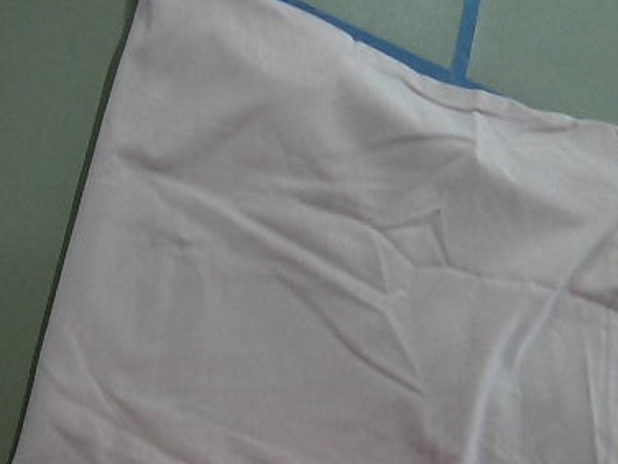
How far away from the viewer does the point at [528, 433] sit (cm)? Leave out the unit.
41.3

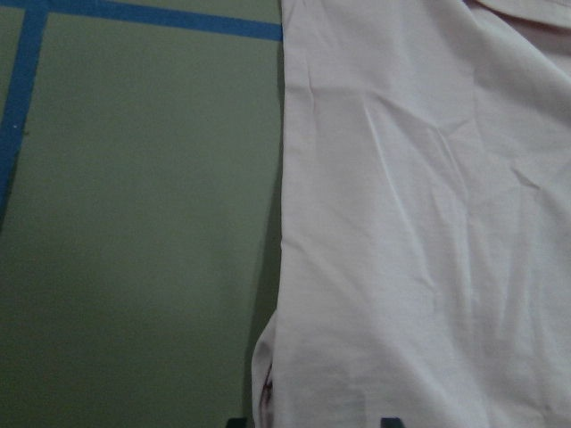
How far away from the viewer does the point at [315, 277] sit (cm)? Leave out the unit.
18.4

